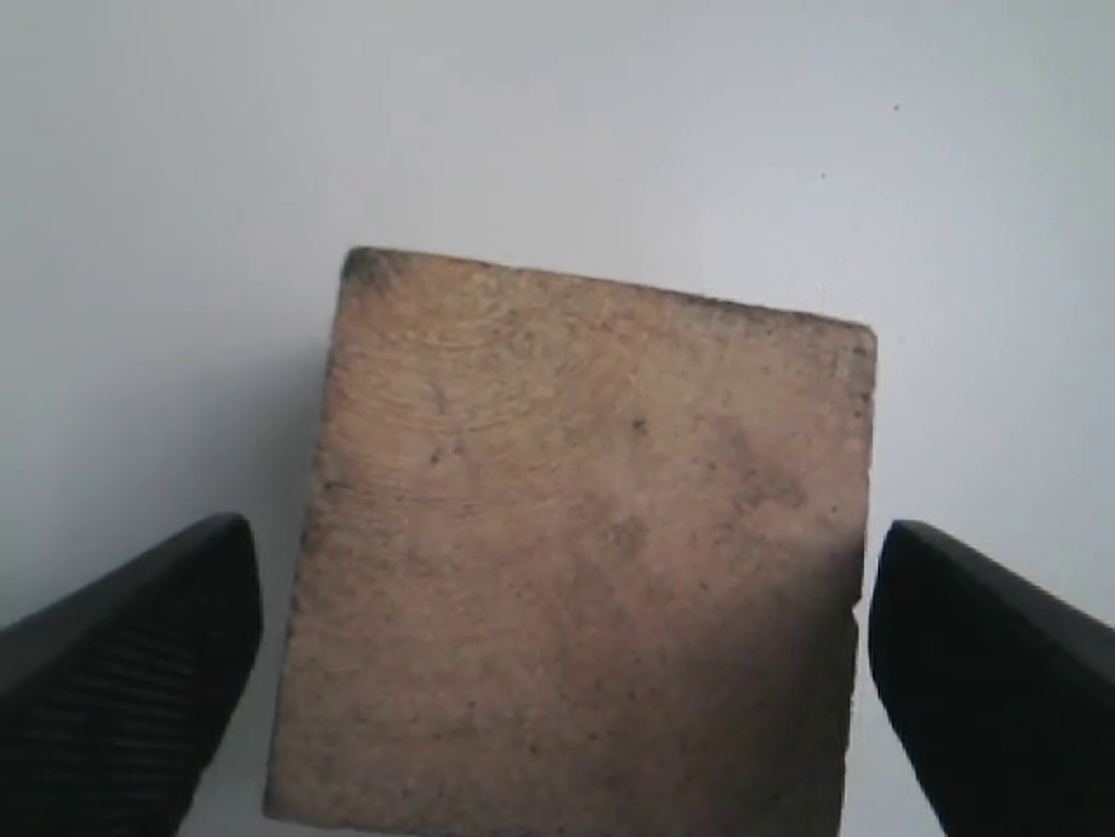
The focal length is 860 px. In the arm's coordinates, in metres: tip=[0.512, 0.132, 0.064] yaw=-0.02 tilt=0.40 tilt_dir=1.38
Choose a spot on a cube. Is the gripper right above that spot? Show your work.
Cube: at (584, 550)
Going straight down, the gripper lands at: (567, 624)
Offset right in the image ≈ 0.000 m
Offset up in the image ≈ 0.013 m
Image right, in the arm's axes = (cos(yaw), sin(yaw)) = (cos(-0.02), sin(-0.02)) = (1.000, -0.020)
Image up, in the arm's axes = (-sin(yaw), cos(yaw)) = (0.020, 1.000)
Move = offset right * image right + offset up * image up = 0.000 * (1.000, -0.020) + 0.013 * (0.020, 1.000) = (0.000, 0.013) m
Target = tip + move = (0.512, 0.132) + (0.000, 0.013) = (0.512, 0.145) m
Distance to move = sqrt(0.000^2 + 0.013^2) = 0.013 m
Lined up (within 0.02 m)? 0.013 < 0.02, so yes
